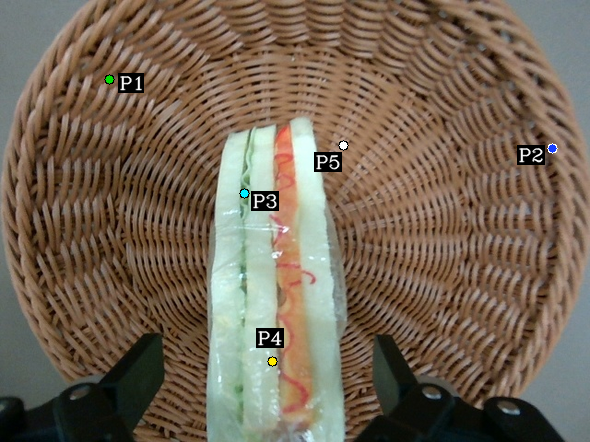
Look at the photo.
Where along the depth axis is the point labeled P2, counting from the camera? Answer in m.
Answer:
0.160
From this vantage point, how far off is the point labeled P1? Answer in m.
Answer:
0.177
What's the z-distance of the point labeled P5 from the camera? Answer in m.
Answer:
0.207
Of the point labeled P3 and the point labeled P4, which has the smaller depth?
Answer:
point labeled P4
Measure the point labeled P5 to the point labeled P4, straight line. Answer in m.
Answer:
0.129
